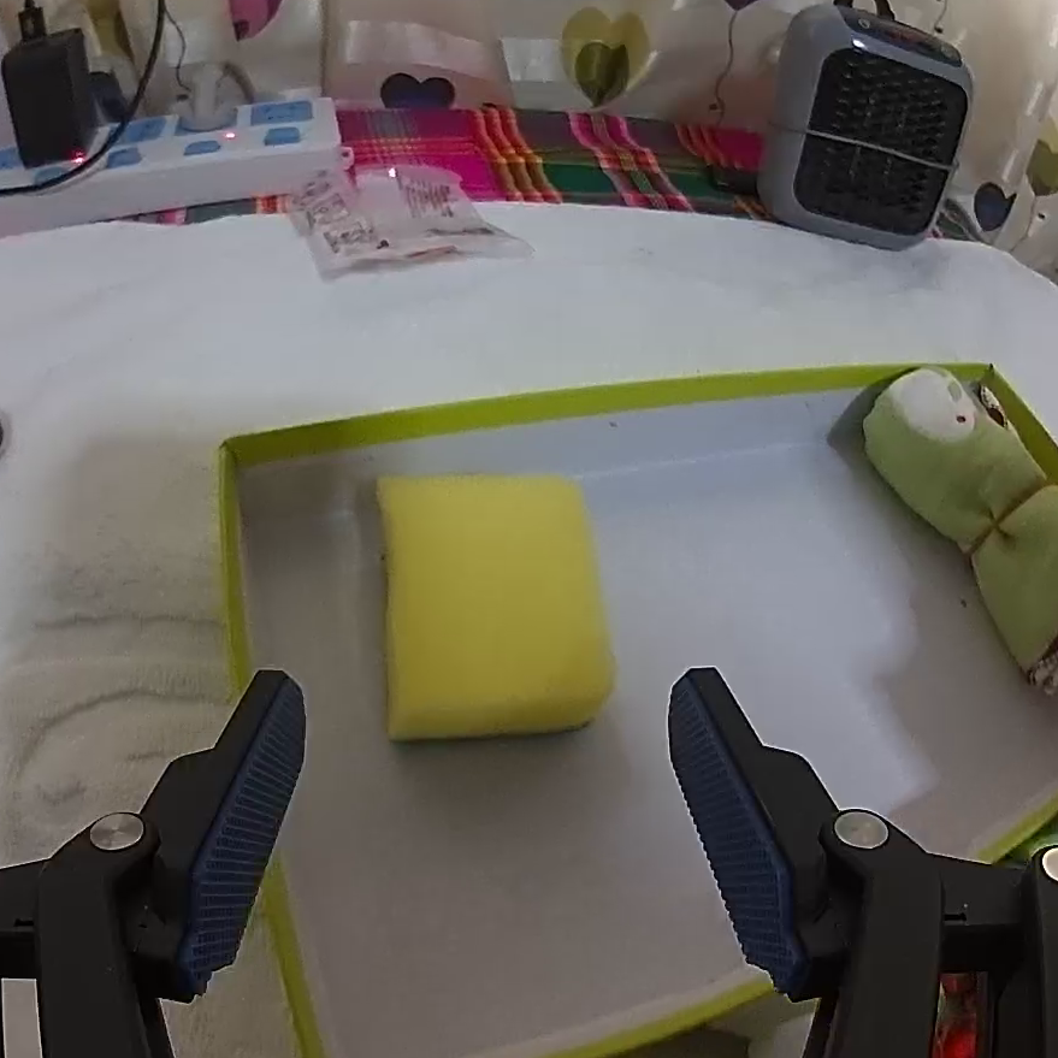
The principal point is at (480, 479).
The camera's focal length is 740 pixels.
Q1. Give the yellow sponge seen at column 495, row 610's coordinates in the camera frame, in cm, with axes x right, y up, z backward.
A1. 0.3, -2.5, -15.6

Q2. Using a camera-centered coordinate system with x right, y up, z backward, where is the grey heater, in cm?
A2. 20.2, 20.2, -31.2

